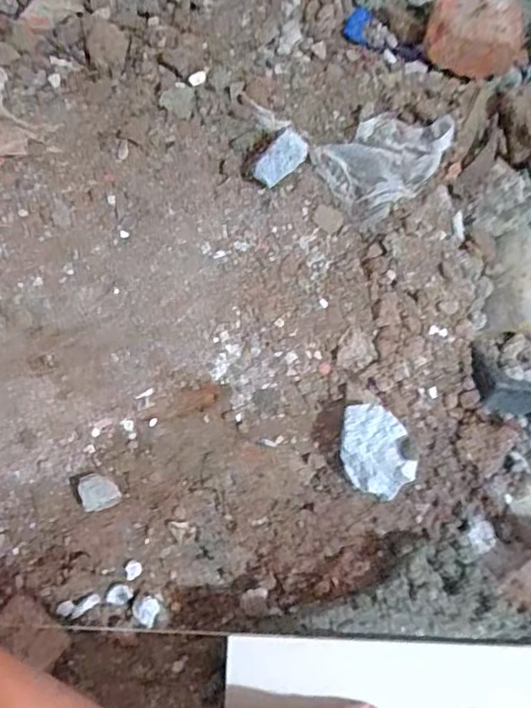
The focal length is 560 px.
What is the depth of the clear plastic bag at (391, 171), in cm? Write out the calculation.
Endpoints: (332, 196), (450, 117)
Actual span ≈ 13.2 cm
Span in pixels = √((450 − 332)² + (196 − 117)²) = 142 px
Distance = focal length × actual span ÷ span in pixels = 560 × 13.2 ÷ 142 = 52.1 cm
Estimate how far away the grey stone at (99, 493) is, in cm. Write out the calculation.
Endpoints: (77, 493), (121, 493)
Actual span ≈ 3.5 cm
Span in pixels = 121 − 77 = 44 px
Distance = focal length × actual span ÷ span in pixels = 560 × 3.5 ÷ 44 = 44.5 cm
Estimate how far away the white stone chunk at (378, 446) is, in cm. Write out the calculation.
Endpoints: (378, 404), (378, 498)
Actual span ≈ 7.6 cm
Span in pixels = 498 − 404 = 94 px
Distance = focal length × actual span ÷ span in pixels = 560 × 7.6 ÷ 94 = 45.3 cm
